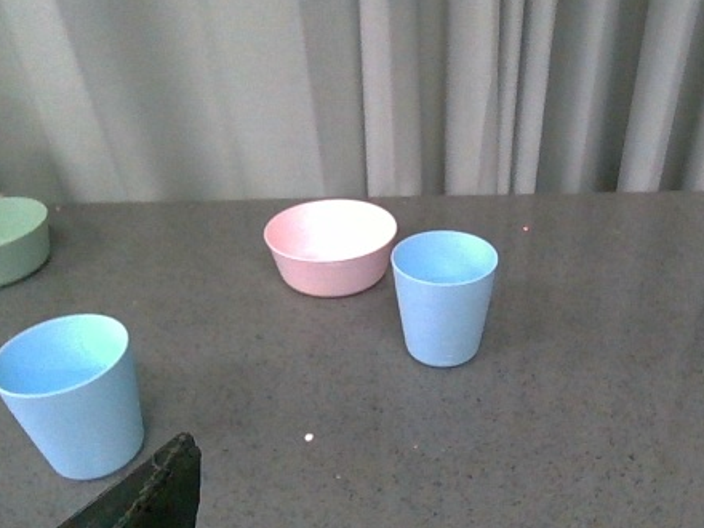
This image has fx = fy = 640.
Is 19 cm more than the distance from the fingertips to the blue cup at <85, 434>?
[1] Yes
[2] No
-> [2] No
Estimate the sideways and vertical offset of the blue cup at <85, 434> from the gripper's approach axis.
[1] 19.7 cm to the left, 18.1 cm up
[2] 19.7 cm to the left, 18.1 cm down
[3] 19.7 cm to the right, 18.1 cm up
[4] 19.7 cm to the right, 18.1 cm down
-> [2] 19.7 cm to the left, 18.1 cm down
